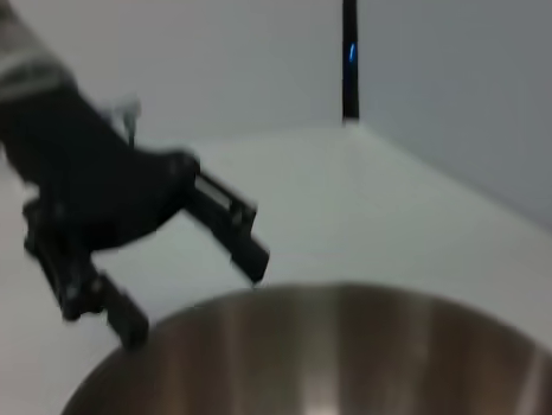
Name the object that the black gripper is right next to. A shiny metal bowl
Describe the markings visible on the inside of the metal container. Soft vertical light and dark streaks
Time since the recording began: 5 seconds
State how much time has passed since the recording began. 5 seconds
Using depth, how far is pixel <473, 297> from pixel <508, 217> (cm)? Roughly 14.7cm
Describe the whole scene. A black two-fingered gripper reaches in from the left above a pale surface, beside the rim of a shiny metal bowl at the bottom of the view. Plain light grey walls or panels stand behind, with a dark vertical strip between them. The image is somewhat blurry.
